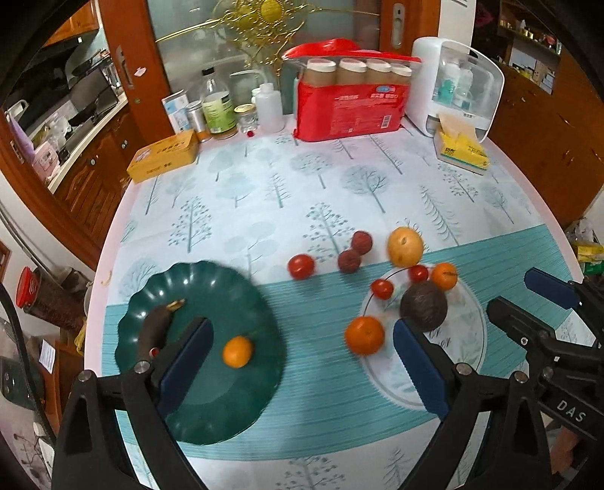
Looking through the camera, the spot at [325, 329] is about 27.1 cm away.
Looking through the camera, the spot at [262, 346] is about 25.0 cm away.
Looking through the camera, the spot at [196, 378] is about 23.5 cm away.
Looking through the camera, the spot at [398, 144] is about 47.4 cm away.
Looking through the camera, the spot at [136, 161] is about 43.7 cm away.
Looking through the camera, the spot at [366, 172] is about 41.8 cm away.
